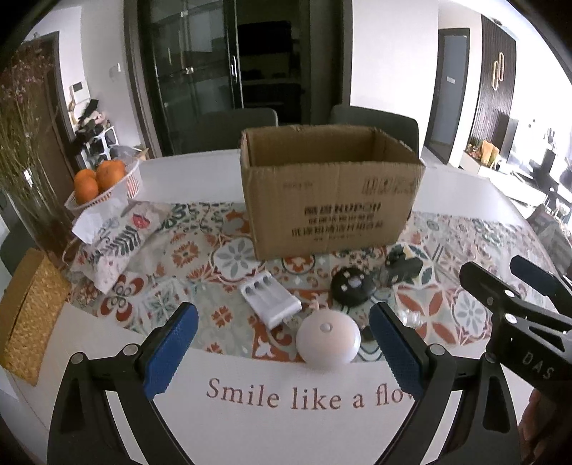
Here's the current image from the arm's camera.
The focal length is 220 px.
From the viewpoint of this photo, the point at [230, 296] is 11.2 in away.
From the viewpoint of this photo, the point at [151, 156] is 59.3 in away.
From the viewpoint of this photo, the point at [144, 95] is 45.4 in away.
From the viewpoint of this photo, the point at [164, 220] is 15.6 in away.
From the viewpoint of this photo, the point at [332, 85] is 49.0 in away.
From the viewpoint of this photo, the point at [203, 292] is 11.4 in away.
